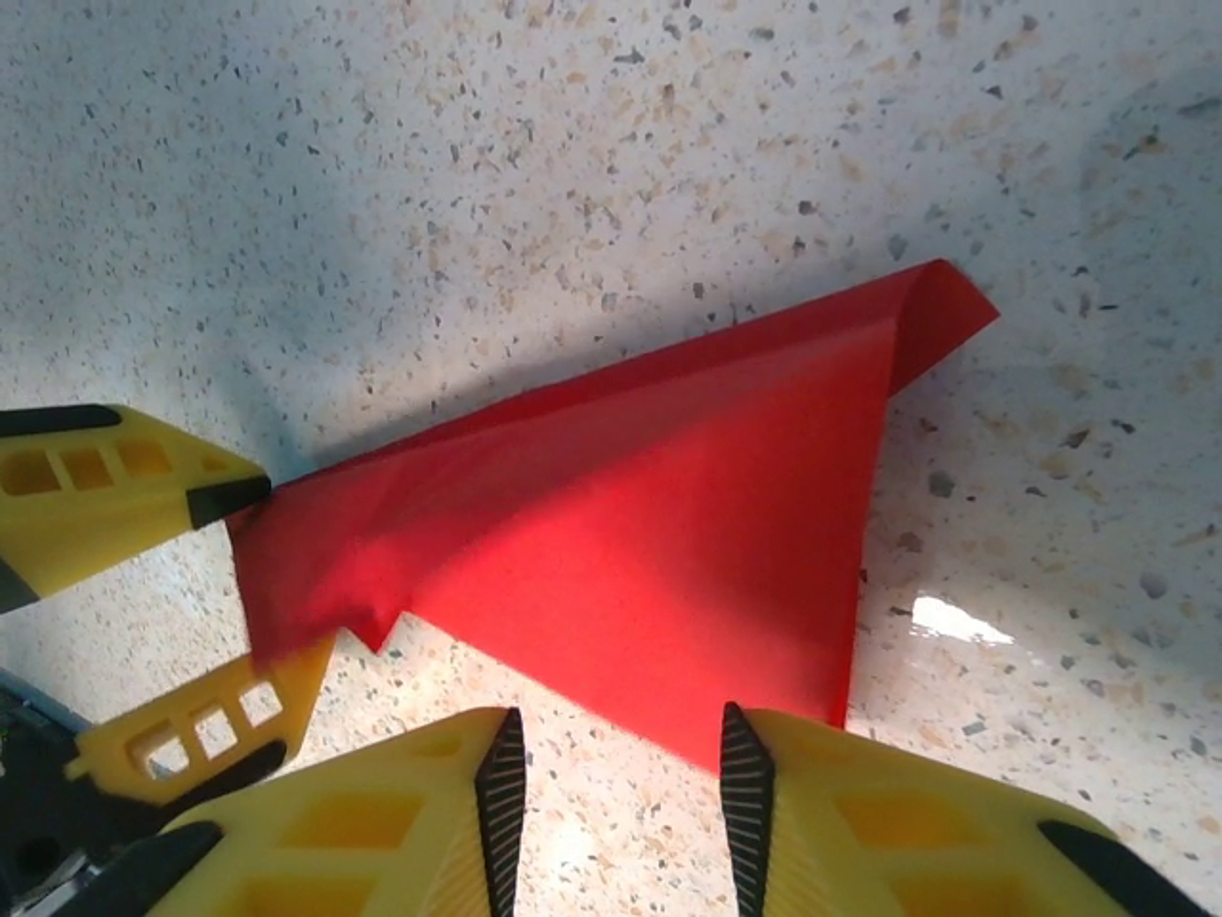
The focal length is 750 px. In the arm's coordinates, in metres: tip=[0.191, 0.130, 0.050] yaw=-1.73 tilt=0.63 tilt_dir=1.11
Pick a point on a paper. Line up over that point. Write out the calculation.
Paper: at (650, 516)
Spot straight below the gripper: (761, 617)
Offset right in the image ~ -0.020 m
Offset up in the image ~ 0.014 m
Image right, in the arm's axes = (cos(yaw), sin(yaw)) = (cos(-1.73), sin(-1.73)) = (-0.159, -0.987)
Image up, in the arm's axes = (-sin(yaw), cos(yaw)) = (0.987, -0.159)
Move = offset right * image right + offset up * image up = -0.020 * (-0.159, -0.987) + 0.014 * (0.987, -0.159) = (0.017, 0.018) m
Goal = tip + move = (0.191, 0.130) + (0.017, 0.018) = (0.208, 0.148) m
Length of the move = sqrt(0.017**2 + 0.018**2) = 0.025 m
Lined up to begin with (within 0.02 m)? 0.025 >= 0.02, so no
